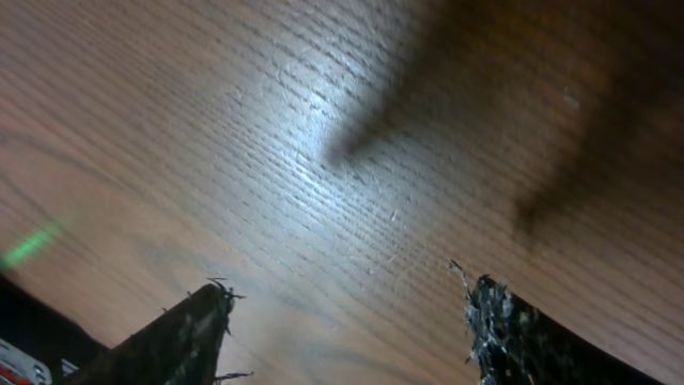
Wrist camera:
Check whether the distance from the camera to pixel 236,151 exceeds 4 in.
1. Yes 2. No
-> 1.
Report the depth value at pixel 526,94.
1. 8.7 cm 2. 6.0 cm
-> 1.
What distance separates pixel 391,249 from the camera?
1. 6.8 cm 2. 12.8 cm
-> 2.
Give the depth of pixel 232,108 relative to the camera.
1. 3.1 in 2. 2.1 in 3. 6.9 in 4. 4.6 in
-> 4.
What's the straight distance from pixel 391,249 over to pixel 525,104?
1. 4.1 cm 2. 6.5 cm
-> 2.
